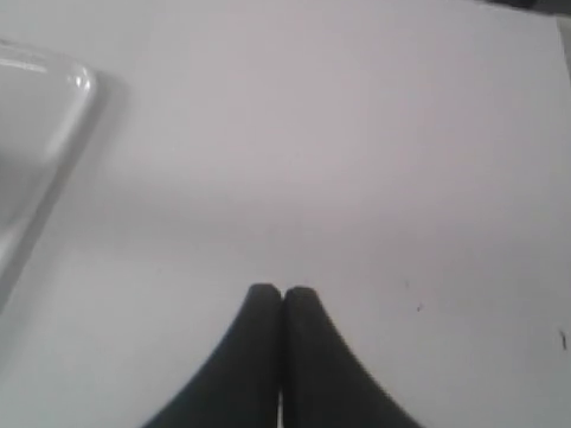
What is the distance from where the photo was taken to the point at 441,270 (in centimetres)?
43.7

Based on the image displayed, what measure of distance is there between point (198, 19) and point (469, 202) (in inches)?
11.73

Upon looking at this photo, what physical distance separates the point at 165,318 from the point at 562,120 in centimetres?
39.5

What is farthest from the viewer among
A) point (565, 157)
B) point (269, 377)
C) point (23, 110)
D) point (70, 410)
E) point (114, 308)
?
point (565, 157)

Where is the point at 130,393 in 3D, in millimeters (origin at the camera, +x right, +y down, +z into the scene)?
(-94, 108, 363)

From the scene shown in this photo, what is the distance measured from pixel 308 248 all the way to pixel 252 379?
349 mm

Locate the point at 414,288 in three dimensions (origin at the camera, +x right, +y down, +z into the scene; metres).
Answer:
(0.092, 0.053, 0.426)

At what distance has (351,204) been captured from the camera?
45.7 centimetres

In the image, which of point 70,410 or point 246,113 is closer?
point 70,410

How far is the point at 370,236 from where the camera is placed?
0.444 m

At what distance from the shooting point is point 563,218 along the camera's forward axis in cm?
47.7

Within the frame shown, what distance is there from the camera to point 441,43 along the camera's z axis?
571 mm

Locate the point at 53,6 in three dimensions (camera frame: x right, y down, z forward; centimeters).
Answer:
(-21.2, -19.0, 52.8)

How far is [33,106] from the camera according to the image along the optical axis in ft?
1.520

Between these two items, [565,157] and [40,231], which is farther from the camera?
[565,157]

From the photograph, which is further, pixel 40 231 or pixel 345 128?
pixel 345 128

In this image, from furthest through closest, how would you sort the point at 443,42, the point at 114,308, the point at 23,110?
the point at 443,42 > the point at 23,110 > the point at 114,308

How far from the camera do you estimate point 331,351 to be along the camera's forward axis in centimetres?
9.2

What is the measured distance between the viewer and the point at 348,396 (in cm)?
8.0

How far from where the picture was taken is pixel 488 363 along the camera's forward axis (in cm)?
40.4

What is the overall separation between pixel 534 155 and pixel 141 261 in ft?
1.123

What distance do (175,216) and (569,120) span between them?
0.368 meters

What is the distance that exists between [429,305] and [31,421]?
0.265 meters
